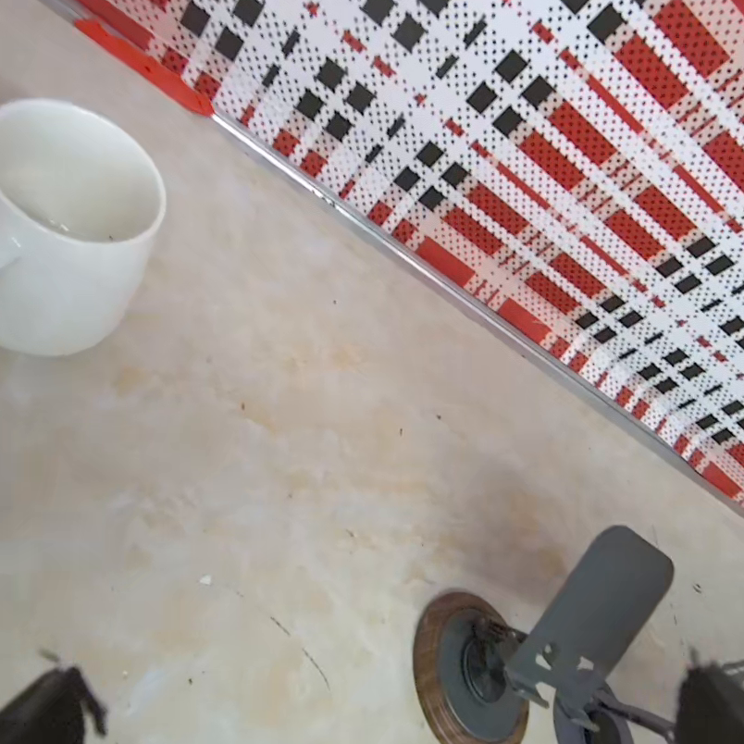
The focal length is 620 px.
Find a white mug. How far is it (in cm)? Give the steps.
Location: (38, 289)
Opposite edges: (5, 347), (87, 111)
Size in the image = √((87 − 5)² + (347 − 111)²) = 250 px
Physical size ≈ 11.3 cm
Distance from the camera = focal length × physical size / size in the image = 620 × 11.3 / 250 = 28.0 cm
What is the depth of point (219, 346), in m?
0.40
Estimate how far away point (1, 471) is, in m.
0.29
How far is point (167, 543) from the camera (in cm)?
31.7
